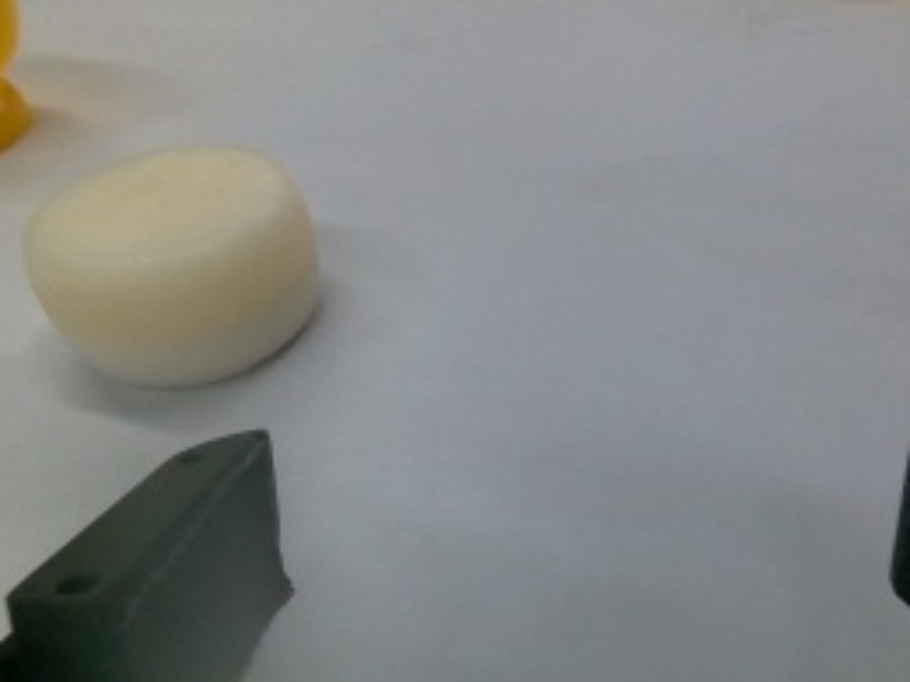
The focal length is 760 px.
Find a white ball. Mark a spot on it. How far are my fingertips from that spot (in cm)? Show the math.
Where the fingertips would meet: at (580, 463), depth ≈ 11.2 cm
White ball: at (173, 274), depth ≈ 16.5 cm
Ahead = object depth - fingertip depth = 16.5 - 11.2 = 5.3 cm
Right of the fingertips ≈ -8.4 cm
Down from the fingertips ≈ -3.8 cm
Total distance = √(ahead² + right² + down²) = √(5.3² + (-8.4)² + (-3.8)²) = 10.6 cm
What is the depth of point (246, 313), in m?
0.175
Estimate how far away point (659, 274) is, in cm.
21.7
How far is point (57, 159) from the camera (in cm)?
28.3
